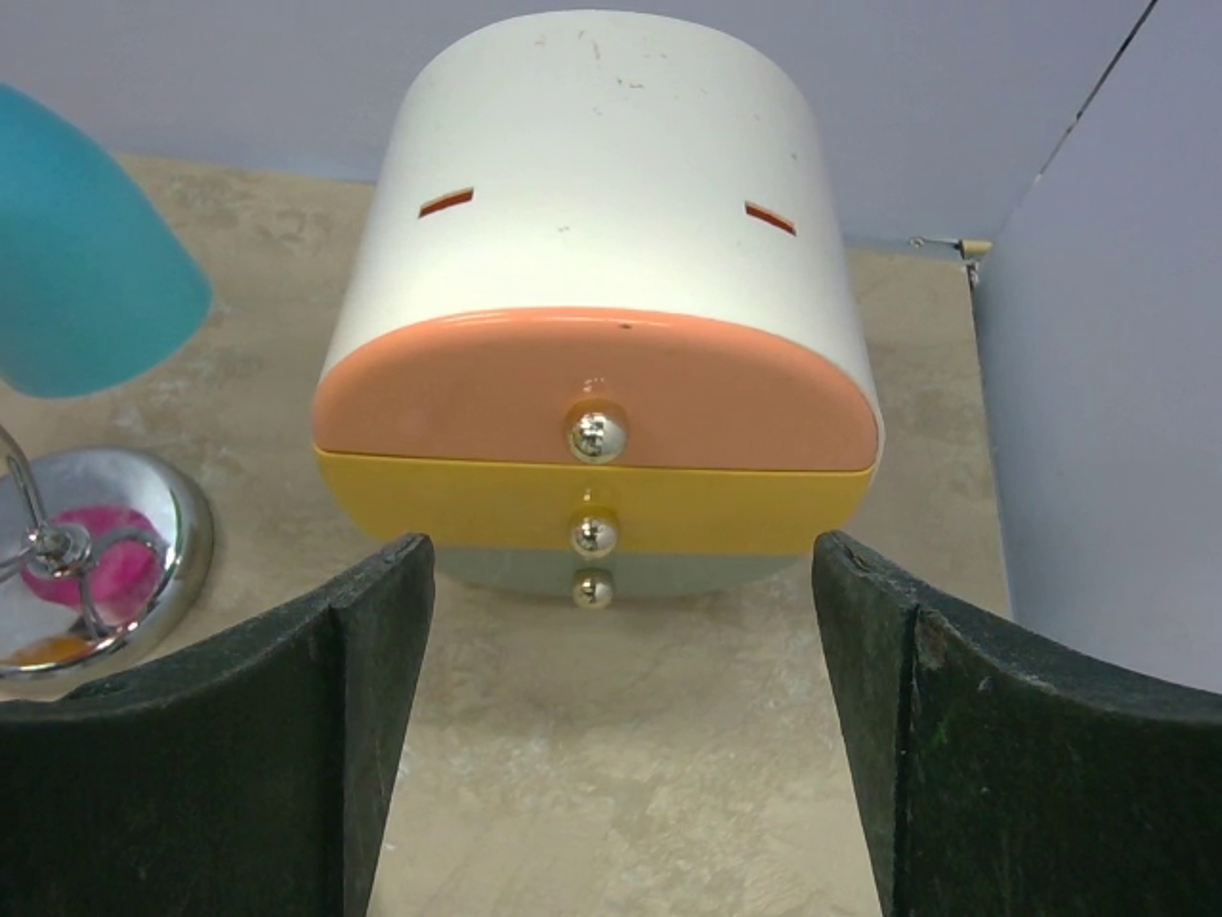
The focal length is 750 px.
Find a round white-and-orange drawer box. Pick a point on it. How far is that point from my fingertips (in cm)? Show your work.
Where the fingertips would meet: at (617, 548), depth ≈ 15.0 cm
Round white-and-orange drawer box: at (600, 363), depth ≈ 23.8 cm
Forward = object depth − fingertip depth = 23.8 − 15.0 = 8.8 cm
Right of the fingertips ≈ -0.6 cm
Down from the fingertips ≈ -4.9 cm
Straight-line distance = √(forward² + right² + down²) = √(8.8² + (-0.6)² + (-4.9)²) = 10.1 cm
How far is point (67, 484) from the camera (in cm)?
44.0
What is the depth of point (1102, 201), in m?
0.47
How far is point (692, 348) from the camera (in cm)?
23.2
